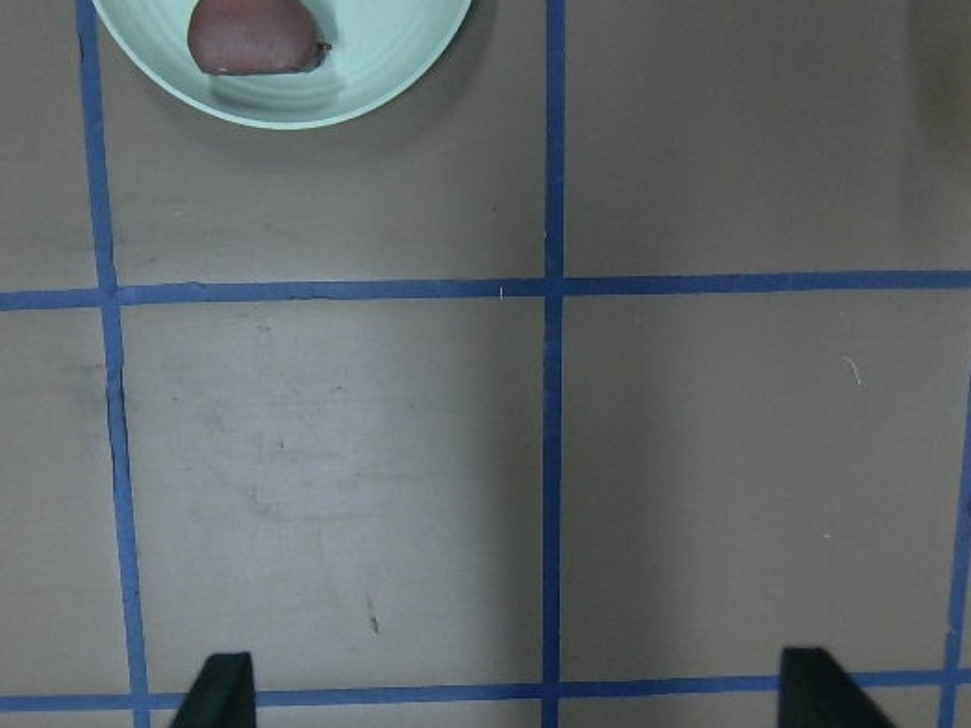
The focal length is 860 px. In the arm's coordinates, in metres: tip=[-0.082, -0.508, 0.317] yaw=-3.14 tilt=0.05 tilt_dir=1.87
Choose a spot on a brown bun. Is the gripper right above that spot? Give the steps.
Brown bun: pixel (258, 26)
Going straight down, the gripper lands at: (457, 376)
Error right in the image ~ -0.095 m
Error up in the image ~ 0.177 m
Image right, in the arm's axes = (cos(yaw), sin(yaw)) = (cos(-3.14), sin(-3.14)) = (-1.000, -0.002)
Image up, in the arm's axes = (-sin(yaw), cos(yaw)) = (0.002, -1.000)
Move = error right * image right + error up * image up = -0.095 * (-1.000, -0.002) + 0.177 * (0.002, -1.000) = (0.095, -0.177) m
New position = tip + move = (-0.082, -0.508) + (0.095, -0.177) = (0.013, -0.685) m
Distance to move = sqrt(0.095**2 + (-0.177)**2) = 0.201 m
Lined up (within 0.02 m)? 0.201 >= 0.02, so no
